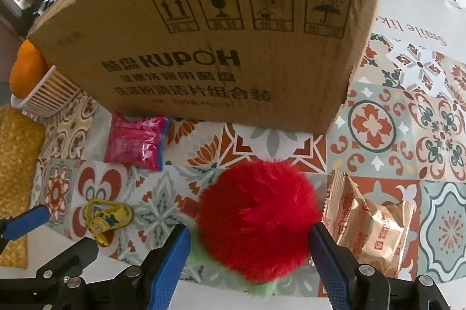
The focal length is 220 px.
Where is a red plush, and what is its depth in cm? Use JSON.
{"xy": [255, 217], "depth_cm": 10.5}
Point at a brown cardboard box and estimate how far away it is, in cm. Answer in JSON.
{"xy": [244, 23], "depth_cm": 8.0}
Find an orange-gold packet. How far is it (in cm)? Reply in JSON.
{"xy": [374, 230], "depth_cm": 12.4}
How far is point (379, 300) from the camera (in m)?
0.05
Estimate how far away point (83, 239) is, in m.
0.11
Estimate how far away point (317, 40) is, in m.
0.08
